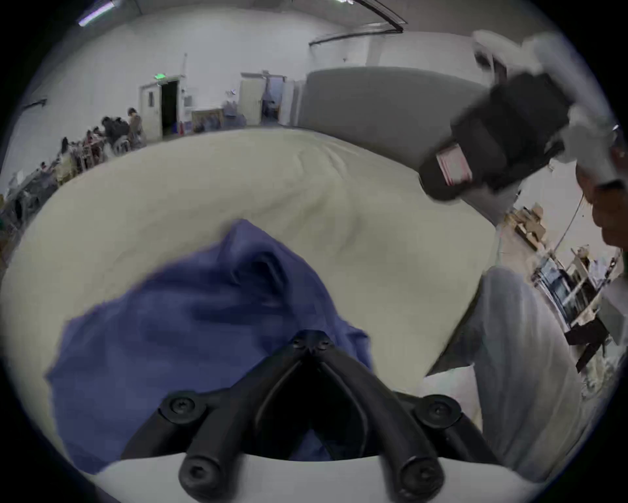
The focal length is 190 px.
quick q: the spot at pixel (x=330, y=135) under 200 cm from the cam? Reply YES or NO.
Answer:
YES
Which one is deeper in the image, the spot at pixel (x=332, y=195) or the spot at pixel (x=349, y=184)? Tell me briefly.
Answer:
the spot at pixel (x=349, y=184)
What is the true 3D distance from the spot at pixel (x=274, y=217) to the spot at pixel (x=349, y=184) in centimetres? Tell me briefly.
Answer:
About 21.7 cm, straight-line.
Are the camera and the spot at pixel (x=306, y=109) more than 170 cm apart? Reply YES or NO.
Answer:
NO
